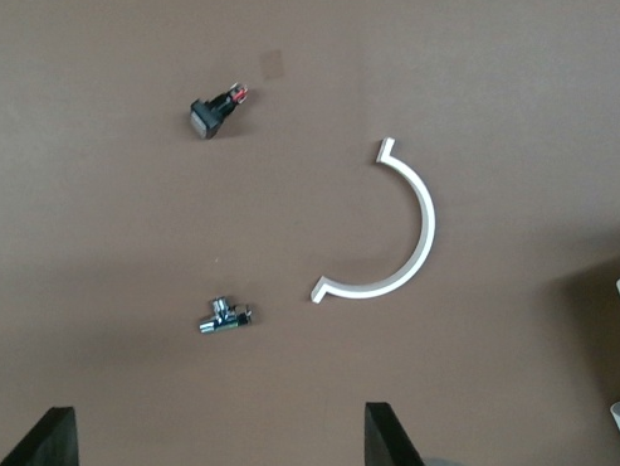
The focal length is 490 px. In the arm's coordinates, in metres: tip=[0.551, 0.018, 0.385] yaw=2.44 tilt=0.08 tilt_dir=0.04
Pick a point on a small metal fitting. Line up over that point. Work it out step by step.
Small metal fitting: pixel (226, 316)
Where the gripper would land: (265, 237)
Error right in the image: about -0.044 m
Error up in the image: about -0.087 m
Image right, in the arm's axes = (cos(yaw), sin(yaw)) = (cos(2.44), sin(2.44)) = (-0.764, 0.645)
Image up, in the arm's axes = (-sin(yaw), cos(yaw)) = (-0.645, -0.764)
Move = error right * image right + error up * image up = -0.044 * (-0.764, 0.645) + (-0.087) * (-0.645, -0.764) = (0.090, 0.038) m
Target = tip + move = (0.551, 0.018) + (0.090, 0.038) = (0.641, 0.056) m
Length of the move = sqrt(0.090^2 + 0.038^2) = 0.098 m
Lined up already (within 0.02 m)? 0.098 >= 0.02, so no
